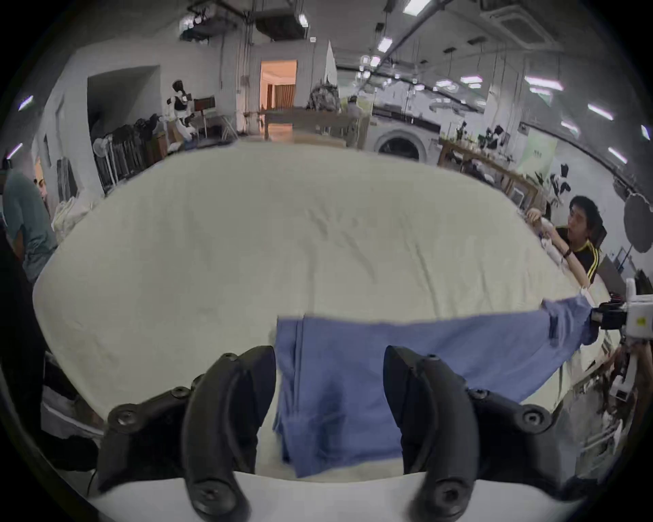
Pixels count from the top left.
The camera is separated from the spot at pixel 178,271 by 22.8 cm.
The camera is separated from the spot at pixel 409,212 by 43.3 cm.
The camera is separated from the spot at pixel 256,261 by 26.3 cm.
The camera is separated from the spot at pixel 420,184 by 60.9 cm.
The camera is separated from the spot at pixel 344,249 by 30.5 cm.
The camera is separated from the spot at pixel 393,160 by 83.4 cm.
